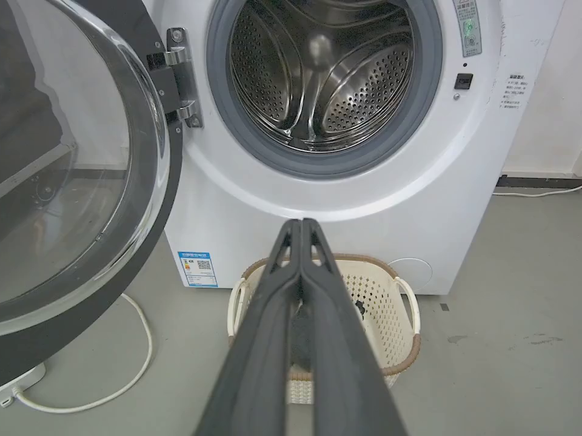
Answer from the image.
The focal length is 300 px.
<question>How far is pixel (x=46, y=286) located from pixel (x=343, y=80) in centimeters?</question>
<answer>71.4 centimeters</answer>
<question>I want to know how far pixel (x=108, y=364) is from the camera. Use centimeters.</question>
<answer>59.6 centimeters</answer>
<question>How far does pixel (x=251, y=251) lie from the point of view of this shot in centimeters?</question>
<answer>61.5 centimeters</answer>
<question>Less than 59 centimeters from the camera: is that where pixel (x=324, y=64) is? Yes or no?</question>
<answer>no</answer>
